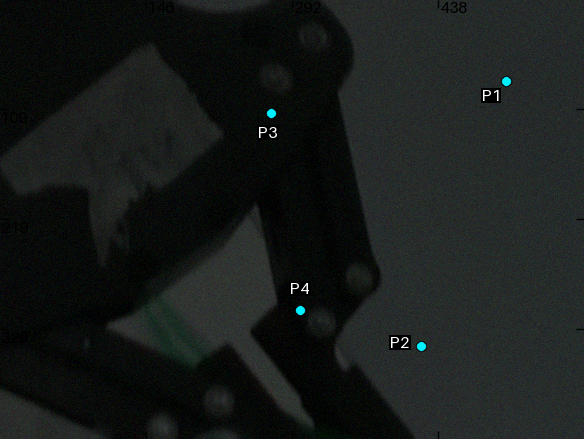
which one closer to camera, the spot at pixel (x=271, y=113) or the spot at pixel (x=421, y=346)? the spot at pixel (x=271, y=113)
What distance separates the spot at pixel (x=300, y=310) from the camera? 224 mm
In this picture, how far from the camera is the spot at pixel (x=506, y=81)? 550 mm
